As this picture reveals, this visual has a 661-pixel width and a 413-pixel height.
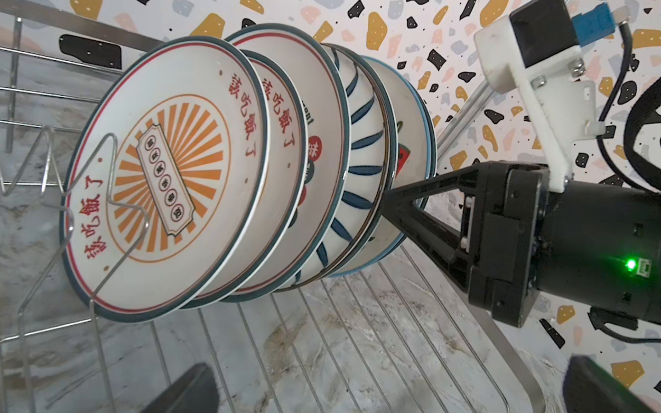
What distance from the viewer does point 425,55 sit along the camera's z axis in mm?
644

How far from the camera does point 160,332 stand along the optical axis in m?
0.29

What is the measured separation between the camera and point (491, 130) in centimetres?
76.2

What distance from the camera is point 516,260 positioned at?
14.5cm

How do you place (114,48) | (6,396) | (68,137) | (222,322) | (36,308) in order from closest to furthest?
(6,396) → (36,308) → (222,322) → (68,137) → (114,48)

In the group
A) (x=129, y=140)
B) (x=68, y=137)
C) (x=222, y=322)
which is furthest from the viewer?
(x=68, y=137)

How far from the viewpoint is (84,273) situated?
10.74 inches

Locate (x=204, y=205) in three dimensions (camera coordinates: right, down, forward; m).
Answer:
(-0.077, -0.002, 0.244)

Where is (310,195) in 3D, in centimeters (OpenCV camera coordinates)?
(-1.1, -0.7, 24.5)

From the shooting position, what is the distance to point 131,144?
29.5 centimetres

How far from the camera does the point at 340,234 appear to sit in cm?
27.1

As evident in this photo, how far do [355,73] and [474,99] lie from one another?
598 millimetres

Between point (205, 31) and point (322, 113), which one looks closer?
point (322, 113)

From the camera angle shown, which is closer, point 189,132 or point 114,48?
point 189,132

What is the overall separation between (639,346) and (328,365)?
1.869 ft

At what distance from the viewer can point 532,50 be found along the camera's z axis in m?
0.16

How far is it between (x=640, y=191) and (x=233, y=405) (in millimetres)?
286

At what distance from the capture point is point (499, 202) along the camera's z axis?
15.0cm

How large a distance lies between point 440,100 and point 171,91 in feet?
1.99

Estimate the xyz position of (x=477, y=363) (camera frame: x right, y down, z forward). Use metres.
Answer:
(0.191, 0.187, 0.442)

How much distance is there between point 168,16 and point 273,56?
0.26 m

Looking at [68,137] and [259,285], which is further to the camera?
[68,137]

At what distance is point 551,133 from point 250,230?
18.1 cm
